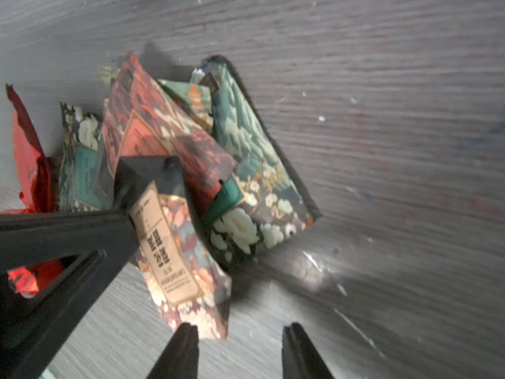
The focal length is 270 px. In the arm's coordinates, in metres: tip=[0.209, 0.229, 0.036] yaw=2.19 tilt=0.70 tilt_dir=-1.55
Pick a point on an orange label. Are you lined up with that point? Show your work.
Orange label: at (167, 264)
Spot straight below the gripper: (282, 303)
Gap right in the image ≈ -0.044 m
Gap up in the image ≈ 0.013 m
Image right, in the arm's axes = (cos(yaw), sin(yaw)) = (cos(2.19), sin(2.19)) = (-0.580, 0.814)
Image up, in the arm's axes = (-sin(yaw), cos(yaw)) = (-0.814, -0.580)
Move = gap right × image right + gap up × image up = -0.044 × (-0.580, 0.814) + 0.013 × (-0.814, -0.580) = (0.015, -0.043) m
Target = tip + move = (0.209, 0.229) + (0.015, -0.043) = (0.224, 0.186) m
Length of the move = √(0.015² + (-0.043)²) = 0.046 m
Lined up (within 0.02 m)? 0.046 ≥ 0.02, so no
